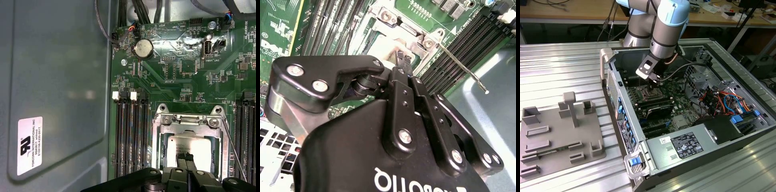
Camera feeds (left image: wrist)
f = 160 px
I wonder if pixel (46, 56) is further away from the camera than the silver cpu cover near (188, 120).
no
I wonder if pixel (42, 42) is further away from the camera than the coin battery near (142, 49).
no
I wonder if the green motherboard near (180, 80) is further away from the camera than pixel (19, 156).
yes
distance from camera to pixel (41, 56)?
9.5 centimetres
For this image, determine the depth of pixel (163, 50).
17.0 centimetres
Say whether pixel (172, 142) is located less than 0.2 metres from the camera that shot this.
yes
